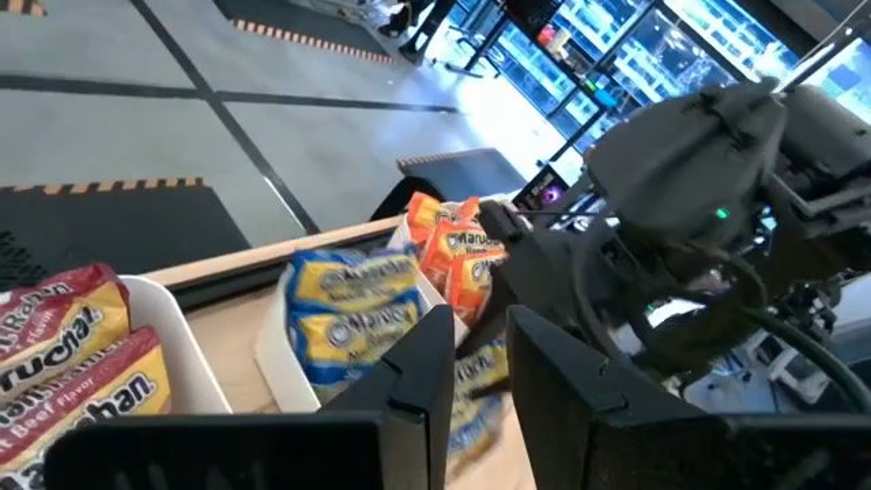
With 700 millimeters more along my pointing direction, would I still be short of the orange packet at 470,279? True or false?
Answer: False.
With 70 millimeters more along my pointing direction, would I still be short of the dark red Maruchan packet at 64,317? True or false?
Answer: True.
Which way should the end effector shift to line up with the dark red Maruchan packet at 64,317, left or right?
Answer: Left.
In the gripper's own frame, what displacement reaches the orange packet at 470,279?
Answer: Right by 21 millimeters, then down by 137 millimeters, then forward by 342 millimeters.
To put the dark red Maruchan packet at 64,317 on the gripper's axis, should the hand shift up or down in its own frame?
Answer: Down.
